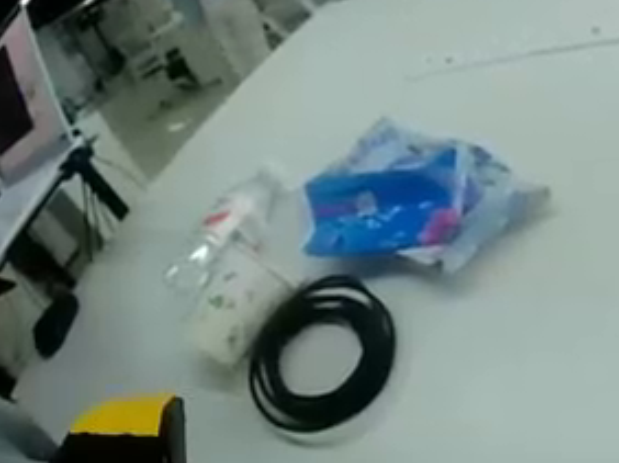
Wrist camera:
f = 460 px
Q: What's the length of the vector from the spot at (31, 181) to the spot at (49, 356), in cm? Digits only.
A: 28
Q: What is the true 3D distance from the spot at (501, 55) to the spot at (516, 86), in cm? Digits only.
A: 9
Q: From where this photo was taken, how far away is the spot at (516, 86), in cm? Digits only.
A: 44
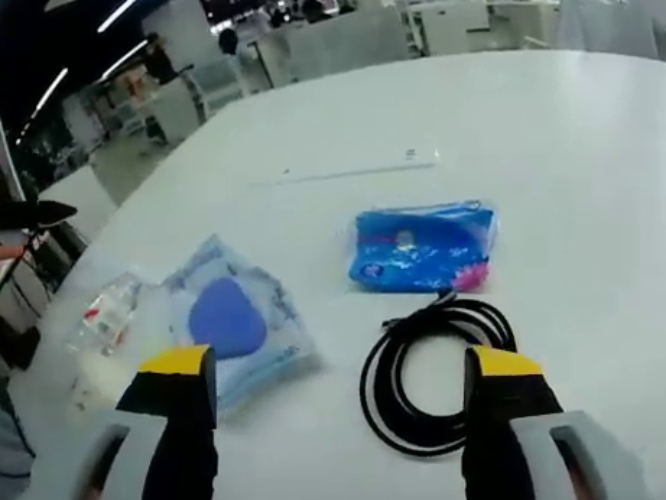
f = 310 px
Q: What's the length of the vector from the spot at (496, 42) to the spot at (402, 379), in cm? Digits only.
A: 398
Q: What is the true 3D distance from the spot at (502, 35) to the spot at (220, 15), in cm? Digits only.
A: 328
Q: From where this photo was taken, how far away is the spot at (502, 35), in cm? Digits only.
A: 246
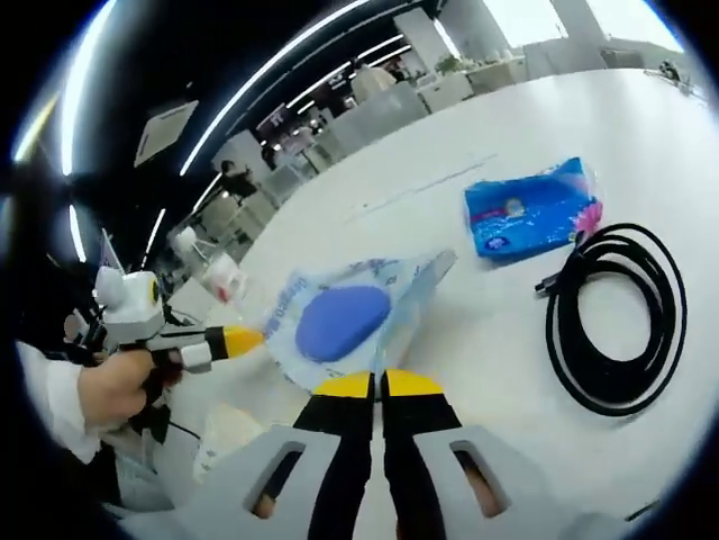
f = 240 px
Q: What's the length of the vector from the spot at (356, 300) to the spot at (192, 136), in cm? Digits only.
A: 499
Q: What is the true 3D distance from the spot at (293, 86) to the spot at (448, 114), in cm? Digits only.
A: 505
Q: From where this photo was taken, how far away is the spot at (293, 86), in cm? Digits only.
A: 386
